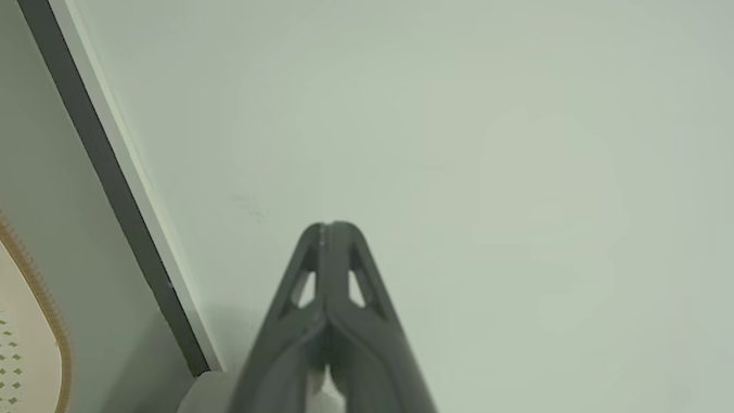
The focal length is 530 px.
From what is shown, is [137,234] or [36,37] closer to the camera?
[36,37]

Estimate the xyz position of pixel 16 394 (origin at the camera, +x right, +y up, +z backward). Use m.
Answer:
(-0.323, -0.173, -0.447)

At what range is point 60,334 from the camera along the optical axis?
0.428m

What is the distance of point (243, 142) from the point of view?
0.677m

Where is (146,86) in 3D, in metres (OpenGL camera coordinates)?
(-0.277, 0.152, -0.642)

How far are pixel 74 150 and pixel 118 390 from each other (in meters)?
0.354

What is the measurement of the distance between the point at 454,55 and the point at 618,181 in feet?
0.844

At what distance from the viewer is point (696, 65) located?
0.601 meters

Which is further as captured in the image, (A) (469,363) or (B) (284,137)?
(A) (469,363)

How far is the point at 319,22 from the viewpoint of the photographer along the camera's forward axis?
60.2 cm

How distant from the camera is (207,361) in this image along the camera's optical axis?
2.877ft

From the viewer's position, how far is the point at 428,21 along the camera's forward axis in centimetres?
59.7

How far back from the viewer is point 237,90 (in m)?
0.642

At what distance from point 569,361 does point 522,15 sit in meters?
0.483

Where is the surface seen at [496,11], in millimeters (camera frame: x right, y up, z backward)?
(139, 212, -588)

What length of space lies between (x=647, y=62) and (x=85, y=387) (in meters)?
0.796

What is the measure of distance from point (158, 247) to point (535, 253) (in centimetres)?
53.9

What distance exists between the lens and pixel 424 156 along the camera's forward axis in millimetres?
676

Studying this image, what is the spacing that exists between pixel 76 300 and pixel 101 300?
0.049 m

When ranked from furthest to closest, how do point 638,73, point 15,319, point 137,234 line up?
point 137,234 > point 638,73 > point 15,319

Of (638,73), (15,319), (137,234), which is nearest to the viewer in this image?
(15,319)

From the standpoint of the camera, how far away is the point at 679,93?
617 millimetres
